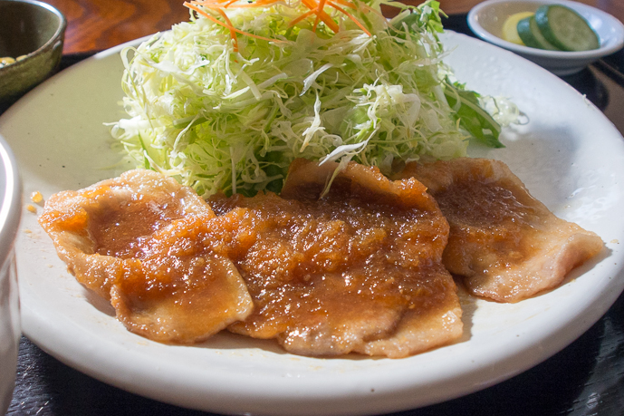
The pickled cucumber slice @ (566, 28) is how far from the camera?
about 334 mm

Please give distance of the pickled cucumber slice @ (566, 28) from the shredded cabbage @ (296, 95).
about 179 mm

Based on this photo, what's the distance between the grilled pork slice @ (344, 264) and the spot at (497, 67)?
about 155 mm

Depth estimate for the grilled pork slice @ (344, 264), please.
about 195 mm

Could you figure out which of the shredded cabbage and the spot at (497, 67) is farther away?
the spot at (497, 67)

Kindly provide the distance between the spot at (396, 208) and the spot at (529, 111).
about 104 mm

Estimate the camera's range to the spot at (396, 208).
about 212 mm

